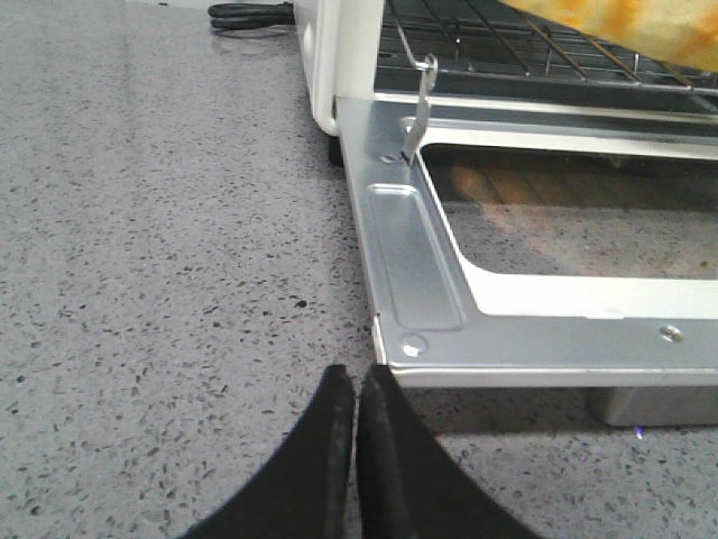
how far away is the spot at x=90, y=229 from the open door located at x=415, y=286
14.5 centimetres
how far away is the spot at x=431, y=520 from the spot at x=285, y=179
22.8 centimetres
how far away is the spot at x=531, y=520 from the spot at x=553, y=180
19.2 centimetres
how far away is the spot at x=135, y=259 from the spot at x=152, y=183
6.0 centimetres
